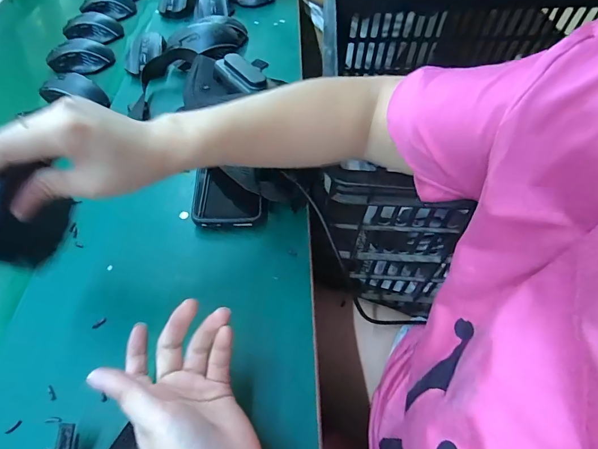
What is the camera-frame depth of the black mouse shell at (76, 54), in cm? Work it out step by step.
Opposite edges: (47, 56), (115, 60)
Physical size parallel to the image plane ≈ 12.1 cm
Size in pixels = √((115 - 47)² + (60 - 56)²) = 68 px
Focal length ≈ 360 px
Distance = focal length × physical size / size in pixels = 360 × 12.1 / 68 = 64.1 cm
